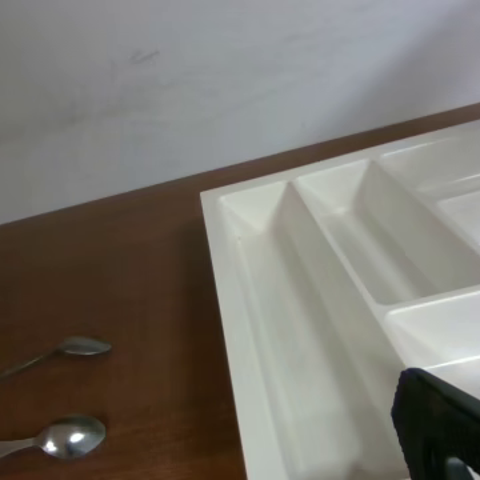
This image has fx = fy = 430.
Prompt: Taking the white container near (380, 275) as reference, does the spoon near (72, 438) lie to the right or left of it in the picture?
Response: left

Prompt: Going by the picture alone, is the spoon near (72, 438) up or down from the white container near (380, 275)? One word.
Response: down

Prompt: Advancing 11 cm: do the gripper fingertips pass the white container near (380, 275)? Return a boolean.
Response: false

